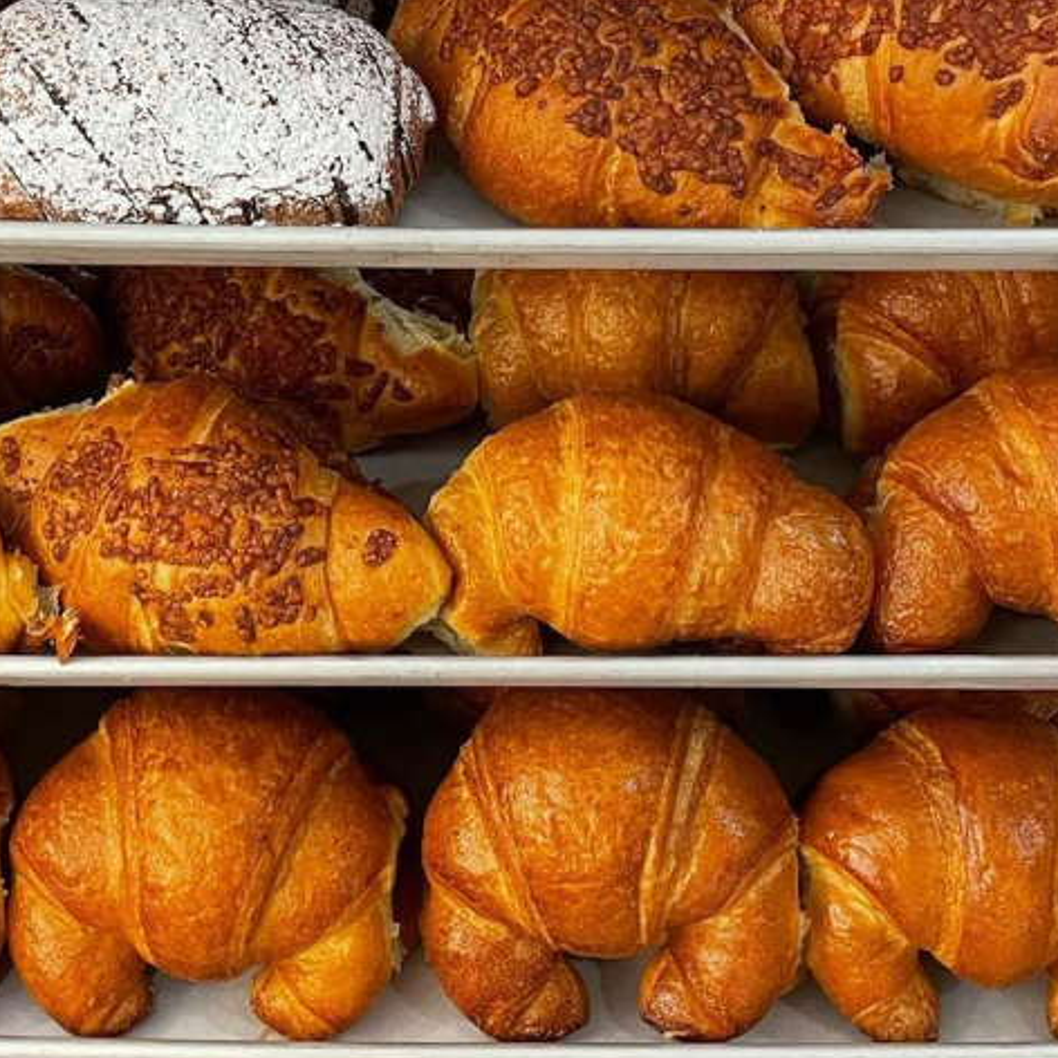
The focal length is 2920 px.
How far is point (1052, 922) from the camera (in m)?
1.080
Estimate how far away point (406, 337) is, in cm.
113.1
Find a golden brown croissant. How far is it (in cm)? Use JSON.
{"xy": [619, 101], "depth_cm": 98.7}
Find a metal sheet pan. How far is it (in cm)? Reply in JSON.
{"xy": [418, 1007], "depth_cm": 111.8}
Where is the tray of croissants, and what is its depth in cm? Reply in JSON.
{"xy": [418, 882], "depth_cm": 115.6}
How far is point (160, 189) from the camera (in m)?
0.961
